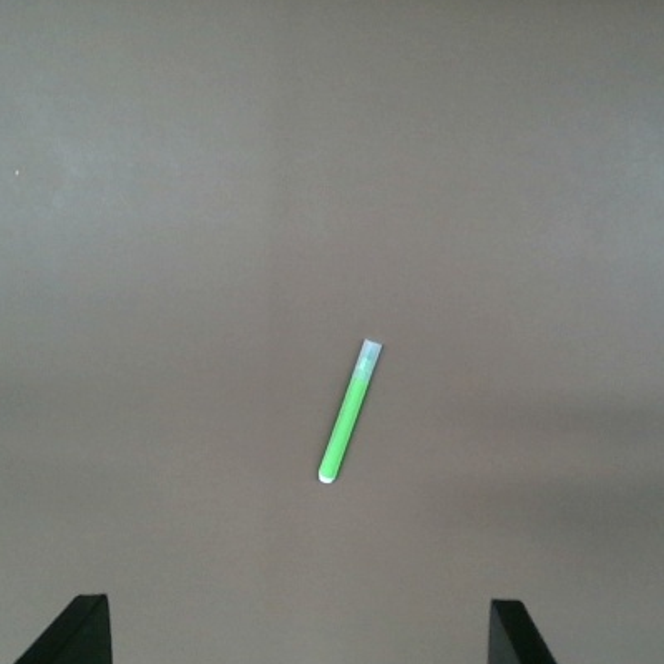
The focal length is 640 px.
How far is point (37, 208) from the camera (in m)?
0.541
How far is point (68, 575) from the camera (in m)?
0.603
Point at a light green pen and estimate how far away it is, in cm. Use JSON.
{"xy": [369, 352], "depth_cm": 55.3}
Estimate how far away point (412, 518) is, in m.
0.587
